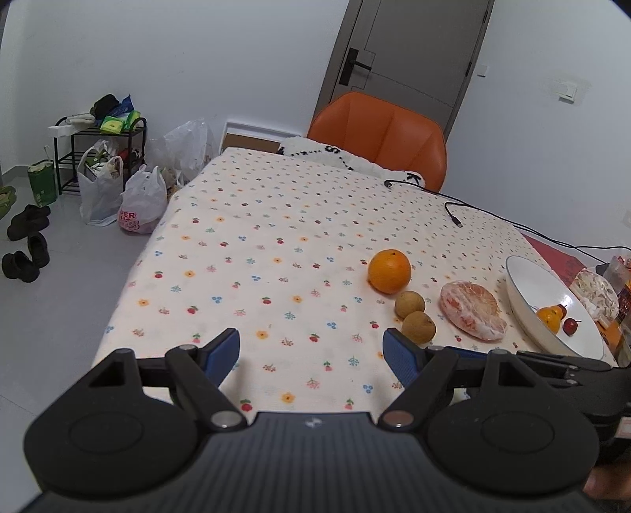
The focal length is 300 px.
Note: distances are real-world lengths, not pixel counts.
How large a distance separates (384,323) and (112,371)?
8.11 inches

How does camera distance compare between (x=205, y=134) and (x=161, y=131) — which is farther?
(x=161, y=131)

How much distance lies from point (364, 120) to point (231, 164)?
26.48 inches

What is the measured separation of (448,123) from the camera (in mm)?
1631

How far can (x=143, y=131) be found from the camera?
4.677ft

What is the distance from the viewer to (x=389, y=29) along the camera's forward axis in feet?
4.12

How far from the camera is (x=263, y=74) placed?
1399 mm

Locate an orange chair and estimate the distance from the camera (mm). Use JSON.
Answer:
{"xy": [379, 138], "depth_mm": 946}

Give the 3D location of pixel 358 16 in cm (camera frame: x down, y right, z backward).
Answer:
(-139.0, 25.3, -120.3)

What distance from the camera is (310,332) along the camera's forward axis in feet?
0.69

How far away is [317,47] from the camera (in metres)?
1.33

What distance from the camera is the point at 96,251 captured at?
1183mm

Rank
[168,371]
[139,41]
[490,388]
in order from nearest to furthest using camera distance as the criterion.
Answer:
[490,388] < [168,371] < [139,41]

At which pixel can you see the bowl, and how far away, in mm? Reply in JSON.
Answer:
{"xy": [529, 312], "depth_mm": 257}

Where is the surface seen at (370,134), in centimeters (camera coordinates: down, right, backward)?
(-44.8, 19.9, -94.1)

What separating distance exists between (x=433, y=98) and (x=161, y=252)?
1.89m

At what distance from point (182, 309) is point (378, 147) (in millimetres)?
941

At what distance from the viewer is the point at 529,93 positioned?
3.209 ft

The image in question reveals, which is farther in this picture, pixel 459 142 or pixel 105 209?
pixel 459 142
